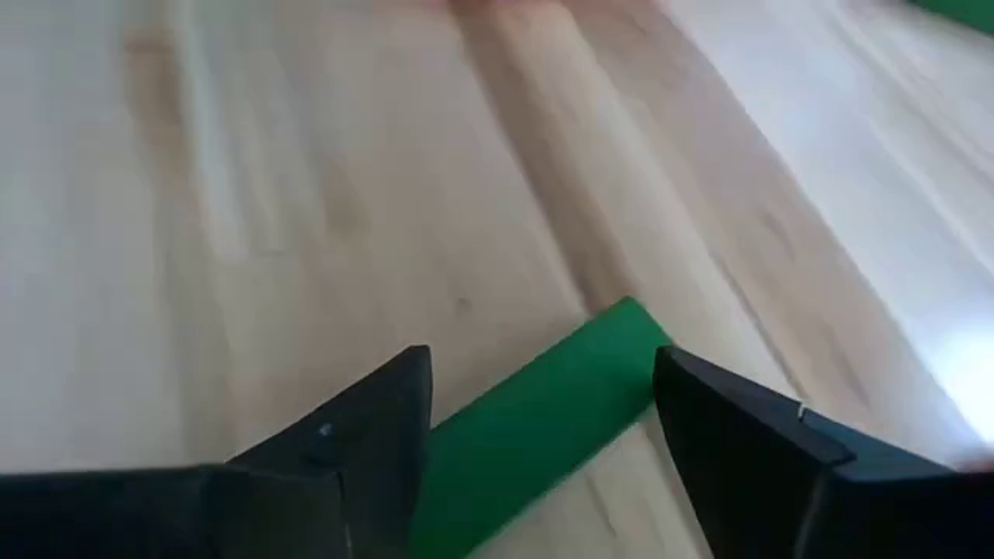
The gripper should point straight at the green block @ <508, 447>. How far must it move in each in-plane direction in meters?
Translate 0.010 m to the left and 0.016 m down.

